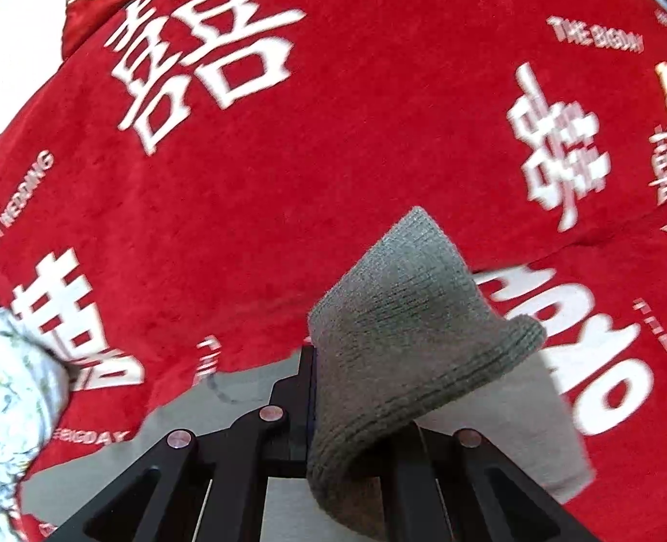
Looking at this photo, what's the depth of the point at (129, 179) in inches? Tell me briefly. 11.8 in, roughly.
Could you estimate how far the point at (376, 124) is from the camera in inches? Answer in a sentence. The camera is 10.6 in from the point at (376, 124).
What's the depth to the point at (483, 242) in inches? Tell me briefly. About 12.0 in from the camera.
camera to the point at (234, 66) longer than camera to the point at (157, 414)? Nope.
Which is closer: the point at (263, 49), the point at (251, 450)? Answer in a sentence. Pretty sure it's the point at (251, 450).
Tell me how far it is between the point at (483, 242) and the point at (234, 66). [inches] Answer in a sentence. My estimate is 13.0 in.
